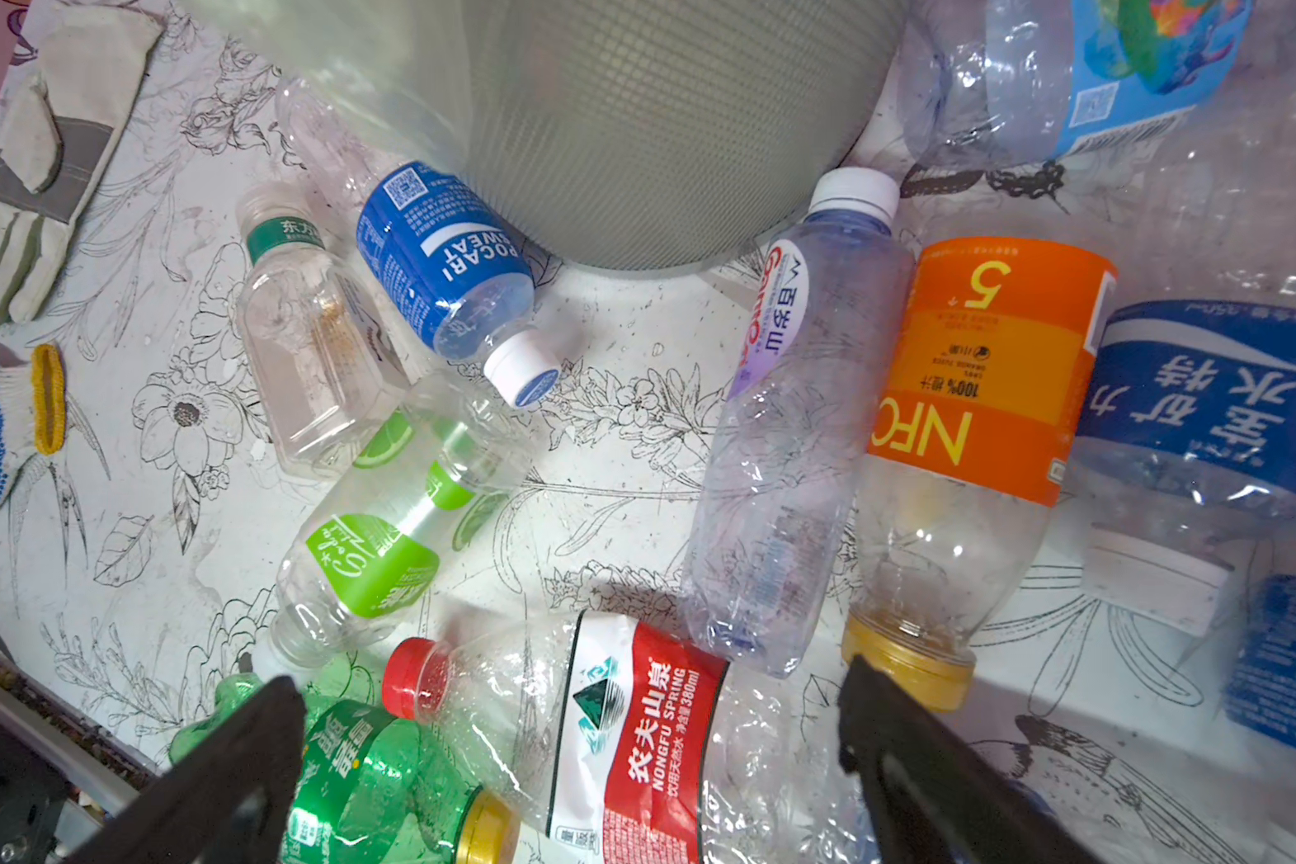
Tell me the distance from the camera to the crushed red-labelled bottle at (x=611, y=727). Report lengths in meters.
0.224
Tell me the distance from the camera to the barcode label at (x=1144, y=129). Report lengths in meters.
0.205
What length does the crushed red-labelled bottle at (x=611, y=727) have in meters?
0.169
